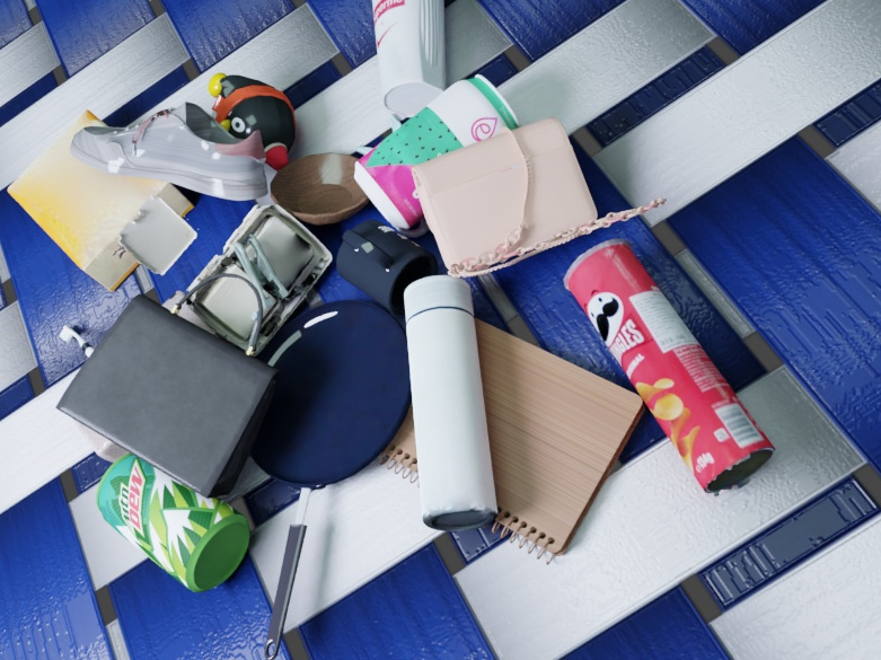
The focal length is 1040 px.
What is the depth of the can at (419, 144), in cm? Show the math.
Edge pixels: (374, 205), (503, 95)
Actual size ≈ 17.5 cm
Size in the image = √((503 − 374)² + (205 − 95)²) = 170 px
Distance from the camera = focal length × actual size / size in the image = 1040 × 17.5 / 170 = 107.1 cm
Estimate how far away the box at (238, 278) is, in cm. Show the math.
Edge pixels: (302, 223), (205, 330)
Actual size ≈ 15.5 cm
Size in the image = √((302 − 205)² + (330 − 223)²) = 144 px
Distance from the camera = focal length × actual size / size in the image = 1040 × 15.5 / 144 = 111.9 cm
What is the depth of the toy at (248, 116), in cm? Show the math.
Edge pixels: (211, 77), (294, 143)
Actual size ≈ 12.2 cm
Size in the image = √((294 − 211)² + (143 − 77)²) = 106 px
Distance from the camera = focal length × actual size / size in the image = 1040 × 12.2 / 106 = 119.7 cm
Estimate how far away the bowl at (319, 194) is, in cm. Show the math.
Edge pixels: (271, 194), (365, 194)
Actual size ≈ 10.3 cm
Size in the image = 365 − 271 = 94 px
Distance from the camera = focal length × actual size / size in the image = 1040 × 10.3 / 94 = 114.0 cm
